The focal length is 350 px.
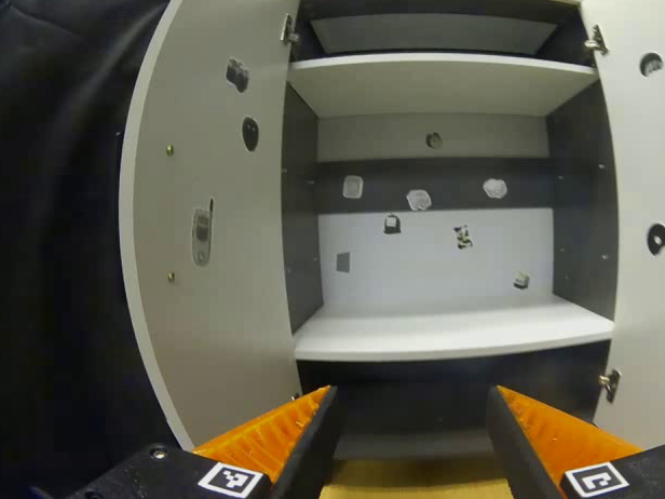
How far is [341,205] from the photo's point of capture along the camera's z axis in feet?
2.238

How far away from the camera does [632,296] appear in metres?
0.310

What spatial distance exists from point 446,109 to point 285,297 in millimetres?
498

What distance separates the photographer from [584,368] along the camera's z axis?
435 millimetres

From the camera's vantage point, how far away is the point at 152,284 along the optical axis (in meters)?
0.208

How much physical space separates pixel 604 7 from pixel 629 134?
0.236 metres

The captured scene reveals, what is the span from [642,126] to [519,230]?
371 mm

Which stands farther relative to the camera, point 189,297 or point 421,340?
point 421,340

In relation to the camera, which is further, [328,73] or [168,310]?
[328,73]

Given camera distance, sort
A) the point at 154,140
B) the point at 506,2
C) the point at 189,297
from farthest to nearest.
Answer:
the point at 506,2, the point at 189,297, the point at 154,140

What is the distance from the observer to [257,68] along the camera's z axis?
34.1 centimetres

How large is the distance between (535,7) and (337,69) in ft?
1.199

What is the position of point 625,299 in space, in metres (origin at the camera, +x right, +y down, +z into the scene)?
(0.372, 0.080, 0.323)

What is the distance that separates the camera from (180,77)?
8.49 inches

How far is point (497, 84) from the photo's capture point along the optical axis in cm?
45.9

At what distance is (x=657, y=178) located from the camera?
0.812 ft

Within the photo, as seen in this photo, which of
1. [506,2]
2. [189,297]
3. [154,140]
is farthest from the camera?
[506,2]

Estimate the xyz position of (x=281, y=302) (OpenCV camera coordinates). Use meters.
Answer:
(-0.066, 0.075, 0.427)

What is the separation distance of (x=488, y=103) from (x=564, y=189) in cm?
23.8

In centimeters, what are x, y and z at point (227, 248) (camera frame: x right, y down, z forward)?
(-9.8, 0.0, 30.8)

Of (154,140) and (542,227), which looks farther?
(542,227)

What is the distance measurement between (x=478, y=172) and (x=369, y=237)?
10.30 inches

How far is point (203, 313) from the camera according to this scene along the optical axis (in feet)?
0.865
